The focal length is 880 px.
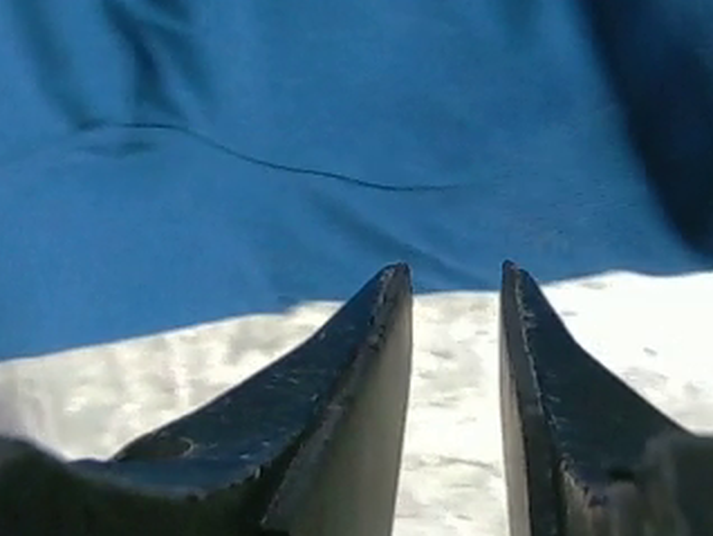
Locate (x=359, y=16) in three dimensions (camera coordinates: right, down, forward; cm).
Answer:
(0.1, -6.9, 23.8)

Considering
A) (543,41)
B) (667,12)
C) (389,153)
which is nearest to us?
(667,12)

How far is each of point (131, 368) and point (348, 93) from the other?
0.23m

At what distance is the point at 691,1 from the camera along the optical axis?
0.17m

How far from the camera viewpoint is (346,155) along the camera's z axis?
25.9 centimetres

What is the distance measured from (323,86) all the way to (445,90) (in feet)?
0.15

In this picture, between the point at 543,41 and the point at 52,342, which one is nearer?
the point at 543,41

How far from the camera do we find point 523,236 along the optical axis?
0.22 m

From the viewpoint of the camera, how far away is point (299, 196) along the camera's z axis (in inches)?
11.11

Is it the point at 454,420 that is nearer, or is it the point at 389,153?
the point at 389,153

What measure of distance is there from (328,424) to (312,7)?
18.2cm

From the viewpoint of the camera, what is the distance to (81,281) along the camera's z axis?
1.406 ft

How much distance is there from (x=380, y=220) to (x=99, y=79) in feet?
0.52

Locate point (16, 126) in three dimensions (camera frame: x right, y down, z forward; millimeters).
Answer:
(-154, -66, 425)

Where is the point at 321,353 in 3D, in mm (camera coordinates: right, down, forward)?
(-4, 10, 107)

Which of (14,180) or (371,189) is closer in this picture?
(371,189)

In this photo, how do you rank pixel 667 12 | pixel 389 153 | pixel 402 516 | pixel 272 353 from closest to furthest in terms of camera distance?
1. pixel 667 12
2. pixel 389 153
3. pixel 402 516
4. pixel 272 353

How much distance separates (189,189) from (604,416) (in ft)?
0.87

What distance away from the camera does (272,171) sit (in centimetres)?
28.8

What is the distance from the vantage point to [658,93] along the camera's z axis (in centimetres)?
18.4

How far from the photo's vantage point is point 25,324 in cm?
49.7

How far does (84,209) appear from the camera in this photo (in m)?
0.40

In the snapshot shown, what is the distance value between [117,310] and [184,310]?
0.189 ft
